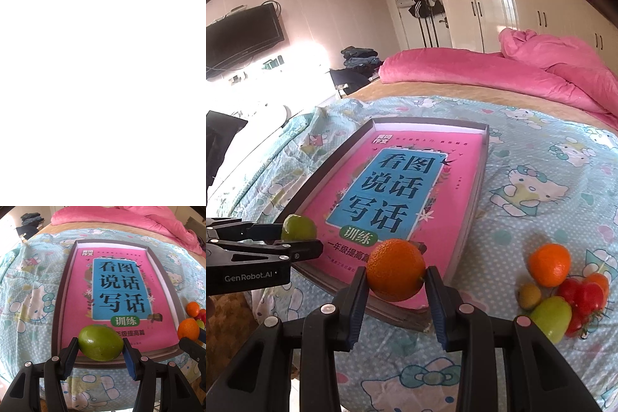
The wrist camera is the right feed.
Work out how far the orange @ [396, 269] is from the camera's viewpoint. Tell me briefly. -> About 101 mm from the camera.
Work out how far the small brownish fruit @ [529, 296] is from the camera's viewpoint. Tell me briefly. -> About 134 mm from the camera.
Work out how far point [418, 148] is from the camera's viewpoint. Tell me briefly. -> About 307 mm from the camera.
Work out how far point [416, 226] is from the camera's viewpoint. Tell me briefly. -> About 206 mm from the camera.
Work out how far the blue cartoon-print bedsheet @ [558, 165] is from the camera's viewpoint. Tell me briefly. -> About 251 mm from the camera.
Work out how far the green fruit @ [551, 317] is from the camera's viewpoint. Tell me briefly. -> About 107 mm from the camera.
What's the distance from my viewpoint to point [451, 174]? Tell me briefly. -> About 252 mm.
